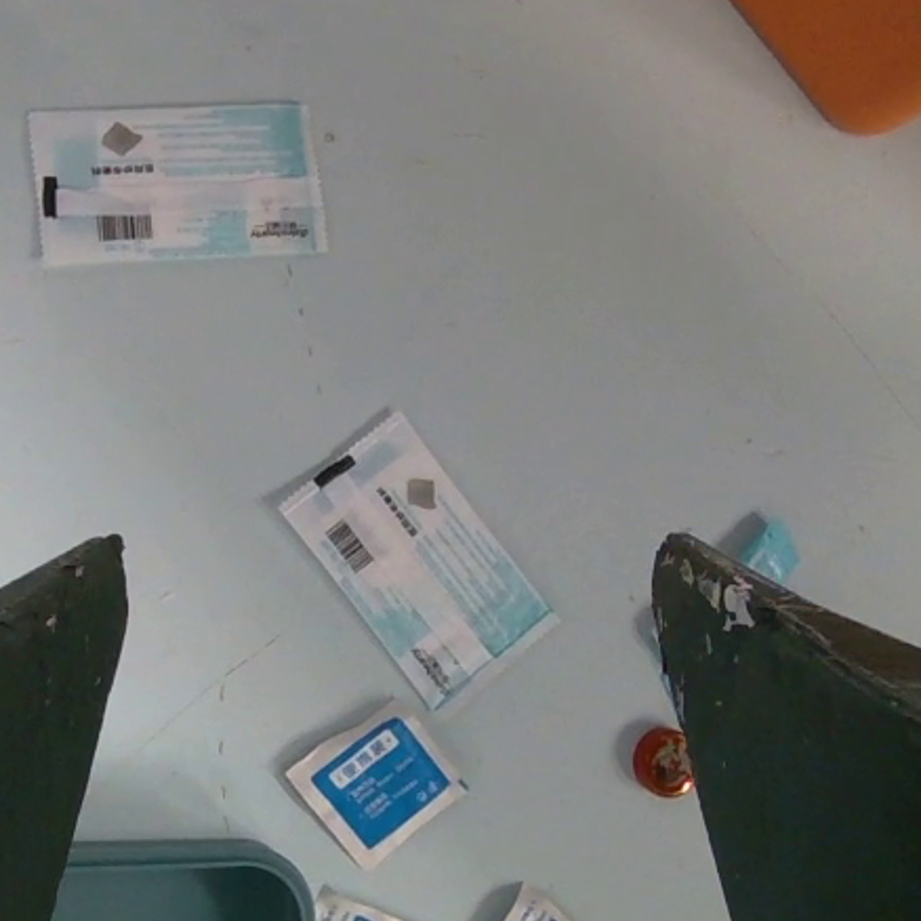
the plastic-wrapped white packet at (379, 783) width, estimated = 0.049 m
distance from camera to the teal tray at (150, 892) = 0.306 m
